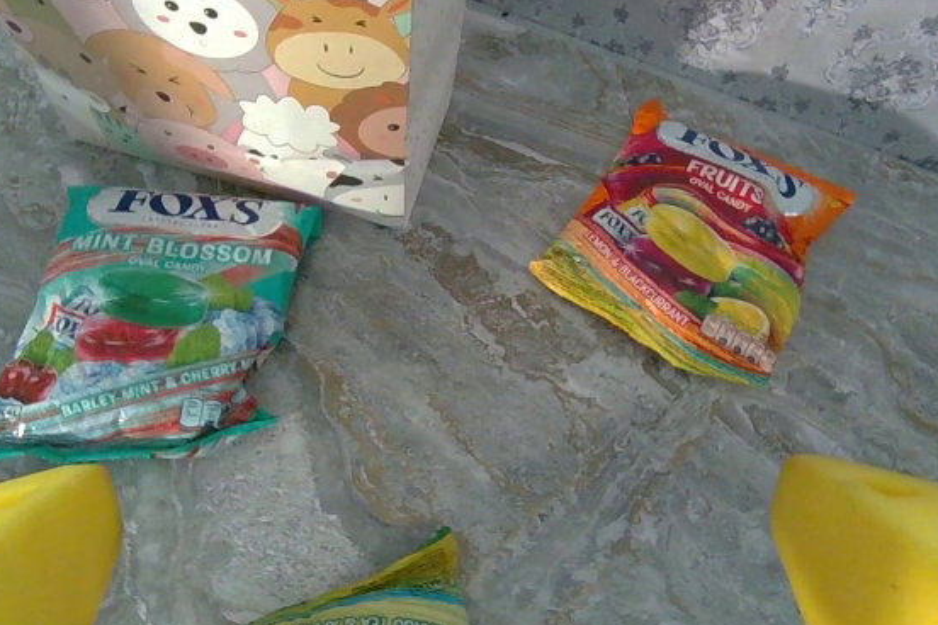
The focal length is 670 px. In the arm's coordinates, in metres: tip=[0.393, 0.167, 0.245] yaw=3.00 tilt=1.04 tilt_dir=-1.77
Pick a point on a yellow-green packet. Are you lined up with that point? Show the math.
Yellow-green packet: pixel (354, 619)
Spot straight below the gripper: (408, 617)
Gap right in the image ≈ -0.020 m
Gap up in the image ≈ -0.001 m
Image right, in the arm's axes = (cos(yaw), sin(yaw)) = (cos(3.00), sin(3.00)) = (-0.990, 0.141)
Image up, in the arm's axes = (-sin(yaw), cos(yaw)) = (-0.141, -0.990)
Move = gap right * image right + gap up * image up = -0.020 * (-0.990, 0.141) + (-0.001) * (-0.141, -0.990) = (0.020, -0.002) m
Target = tip + move = (0.393, 0.167) + (0.020, -0.002) = (0.413, 0.165) m
Distance to move = sqrt(0.020^2 + (-0.002)^2) = 0.02010 m
Lined up (within 0.02 m)? 0.02010 >= 0.02, so no
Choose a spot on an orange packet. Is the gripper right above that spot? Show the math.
Orange packet: pixel (694, 242)
Spot straight below the gripper: (408, 617)
Gap right in the image ≈ 0.148 m
Gap up in the image ≈ 0.172 m
Image right, in the arm's axes = (cos(yaw), sin(yaw)) = (cos(3.00), sin(3.00)) = (-0.990, 0.141)
Image up, in the arm's axes = (-sin(yaw), cos(yaw)) = (-0.141, -0.990)
Move = gap right * image right + gap up * image up = 0.148 * (-0.990, 0.141) + 0.172 * (-0.141, -0.990) = (-0.171, -0.149) m
Target = tip + move = (0.393, 0.167) + (-0.171, -0.149) = (0.222, 0.018) m
Distance to move = sqrt((-0.171)^2 + (-0.149)^2) = 0.227 m
Lined up (within 0.02 m)? 0.227 >= 0.02, so no
